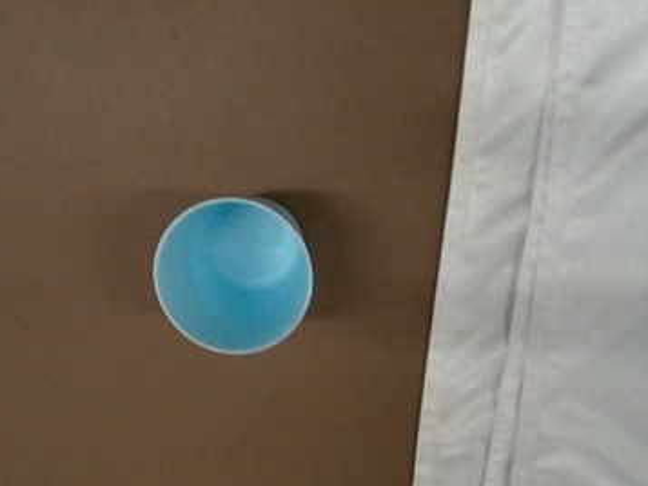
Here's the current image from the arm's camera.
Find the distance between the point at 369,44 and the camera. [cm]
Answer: Roughly 38.6cm
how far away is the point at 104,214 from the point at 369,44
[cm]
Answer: Roughly 17.7cm
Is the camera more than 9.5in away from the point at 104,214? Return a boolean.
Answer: True
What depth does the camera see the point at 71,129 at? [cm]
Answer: Roughly 39.9cm
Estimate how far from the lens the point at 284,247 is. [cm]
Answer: Roughly 40.8cm
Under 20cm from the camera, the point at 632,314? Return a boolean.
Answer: False
